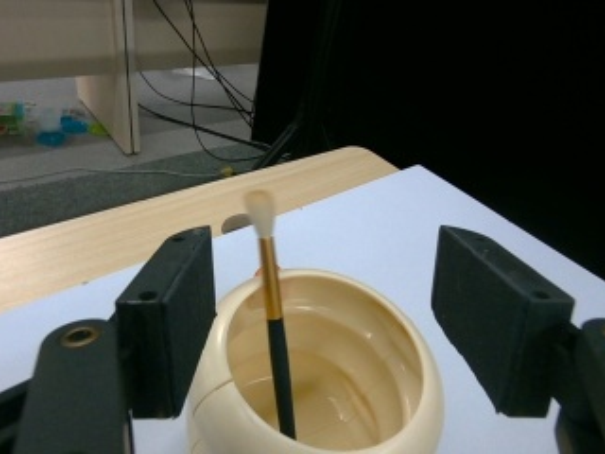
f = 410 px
Depth to the spot at (207,178), please. Give it in m. Leave out the unit.
=> 1.62
Let me know the depth of the spot at (72,74). Give it in m. Leave out the unit.
=> 1.36
what is distance of the spot at (324,112) to the camera
Give it in m. Leave out the unit.
=> 1.31
